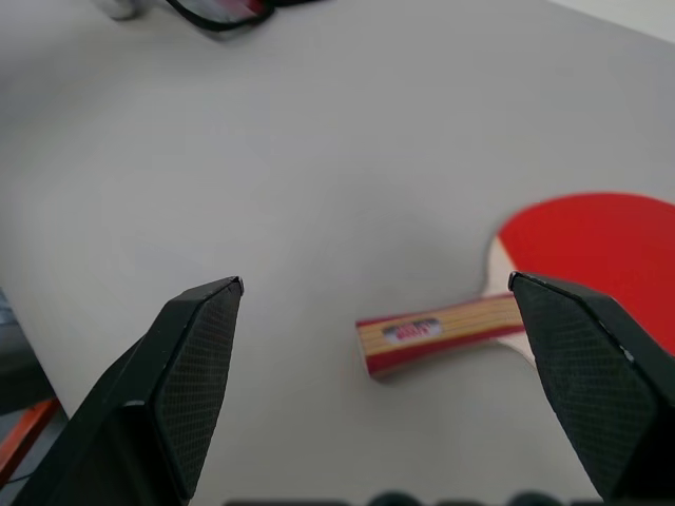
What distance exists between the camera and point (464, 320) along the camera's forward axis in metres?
0.224

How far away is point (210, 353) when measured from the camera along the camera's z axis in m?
0.081

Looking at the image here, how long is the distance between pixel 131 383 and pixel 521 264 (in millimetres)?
249

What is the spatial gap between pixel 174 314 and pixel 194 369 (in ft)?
0.035

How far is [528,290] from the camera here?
97mm

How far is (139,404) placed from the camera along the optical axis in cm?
5.8

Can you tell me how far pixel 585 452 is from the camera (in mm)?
75

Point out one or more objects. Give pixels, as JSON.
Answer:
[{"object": "table tennis paddle", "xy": [596, 245]}]

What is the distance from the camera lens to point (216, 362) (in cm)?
8.5

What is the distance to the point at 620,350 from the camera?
0.066 m

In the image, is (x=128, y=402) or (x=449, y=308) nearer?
(x=128, y=402)

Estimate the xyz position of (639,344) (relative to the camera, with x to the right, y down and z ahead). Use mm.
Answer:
(50, 15, 67)

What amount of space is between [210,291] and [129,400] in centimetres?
3.0

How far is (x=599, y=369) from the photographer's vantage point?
0.230 ft

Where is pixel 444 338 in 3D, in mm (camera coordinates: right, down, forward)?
(59, 45, 218)
